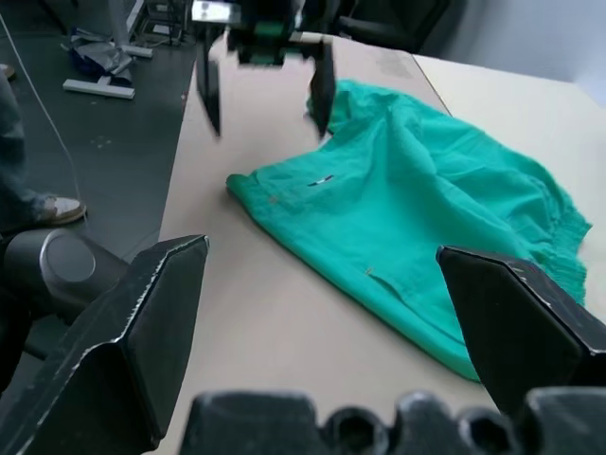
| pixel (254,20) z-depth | 26.1 cm |
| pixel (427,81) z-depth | 64.4 cm |
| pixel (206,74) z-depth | 27.5 cm |
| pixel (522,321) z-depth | 6.8 cm |
